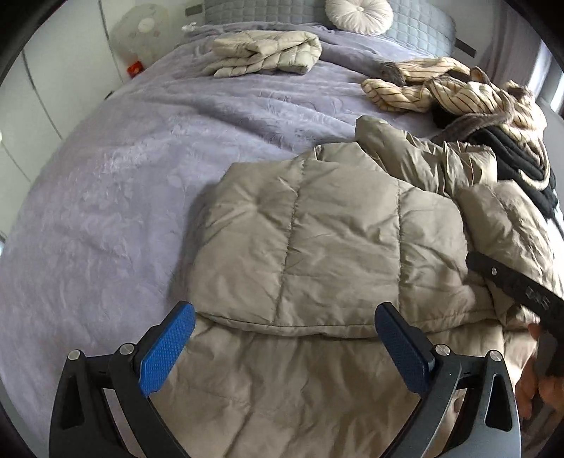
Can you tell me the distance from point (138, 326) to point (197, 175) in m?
0.203

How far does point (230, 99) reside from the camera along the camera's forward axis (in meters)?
0.367

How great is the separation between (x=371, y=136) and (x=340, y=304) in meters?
0.211

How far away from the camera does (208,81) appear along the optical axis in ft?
1.547

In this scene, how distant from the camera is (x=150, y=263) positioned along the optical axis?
8.18 inches

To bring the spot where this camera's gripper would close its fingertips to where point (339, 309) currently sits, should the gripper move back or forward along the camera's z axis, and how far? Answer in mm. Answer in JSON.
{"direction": "forward", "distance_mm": 28}

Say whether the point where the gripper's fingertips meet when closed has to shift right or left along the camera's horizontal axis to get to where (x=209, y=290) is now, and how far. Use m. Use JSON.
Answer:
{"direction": "left", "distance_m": 0.061}

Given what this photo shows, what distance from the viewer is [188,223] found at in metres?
0.234

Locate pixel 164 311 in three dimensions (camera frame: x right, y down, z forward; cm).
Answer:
(-11.8, 7.2, 18.3)

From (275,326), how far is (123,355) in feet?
0.386

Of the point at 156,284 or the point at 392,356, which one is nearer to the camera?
the point at 392,356

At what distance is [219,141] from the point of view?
307 millimetres

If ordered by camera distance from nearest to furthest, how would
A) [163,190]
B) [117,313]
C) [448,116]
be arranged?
[117,313]
[163,190]
[448,116]

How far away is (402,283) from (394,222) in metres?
0.056

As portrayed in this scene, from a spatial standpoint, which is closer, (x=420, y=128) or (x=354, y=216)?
(x=354, y=216)

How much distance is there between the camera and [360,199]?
7.50 inches

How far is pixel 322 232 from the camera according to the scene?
0.610 feet

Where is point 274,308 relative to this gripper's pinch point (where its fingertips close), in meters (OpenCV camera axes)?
(-0.007, 0.019, 0.034)

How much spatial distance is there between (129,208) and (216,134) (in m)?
0.183

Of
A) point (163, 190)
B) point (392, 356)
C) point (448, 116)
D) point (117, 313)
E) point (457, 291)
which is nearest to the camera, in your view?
point (392, 356)

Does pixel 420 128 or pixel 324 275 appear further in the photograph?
pixel 420 128

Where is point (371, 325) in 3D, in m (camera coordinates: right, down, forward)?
(0.069, 0.067, 0.150)

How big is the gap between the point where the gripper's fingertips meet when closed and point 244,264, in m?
0.061

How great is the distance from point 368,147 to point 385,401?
272mm

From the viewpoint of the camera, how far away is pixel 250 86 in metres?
0.423

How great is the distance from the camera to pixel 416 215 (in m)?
0.180

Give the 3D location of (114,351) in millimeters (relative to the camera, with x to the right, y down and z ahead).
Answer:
(-183, 121, 156)
